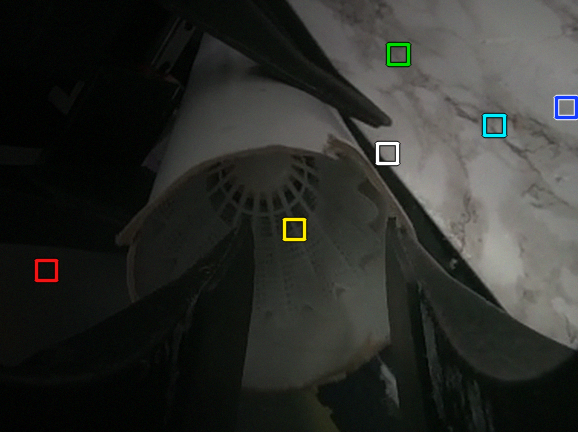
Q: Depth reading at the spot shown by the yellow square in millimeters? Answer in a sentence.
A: In camera coordinates, the spot shown by the yellow square has a depth of 182 mm.
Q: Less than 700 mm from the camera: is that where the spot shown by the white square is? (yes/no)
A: yes
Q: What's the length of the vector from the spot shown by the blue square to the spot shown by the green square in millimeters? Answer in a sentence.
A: In the real scene, the spot shown by the blue square and the spot shown by the green square are separated by 132 mm, point to point.
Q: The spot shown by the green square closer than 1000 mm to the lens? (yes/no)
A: yes
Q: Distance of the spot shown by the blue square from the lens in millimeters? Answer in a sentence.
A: The spot shown by the blue square lies at roughly 393 mm from the camera.
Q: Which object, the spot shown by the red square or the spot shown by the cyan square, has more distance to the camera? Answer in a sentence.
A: Between the spot shown by the red square and the spot shown by the cyan square, the one lying at greater depth is the spot shown by the red square.
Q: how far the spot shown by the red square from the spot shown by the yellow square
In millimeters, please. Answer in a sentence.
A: As the crow flies, the spot shown by the red square to the spot shown by the yellow square is 505 mm.
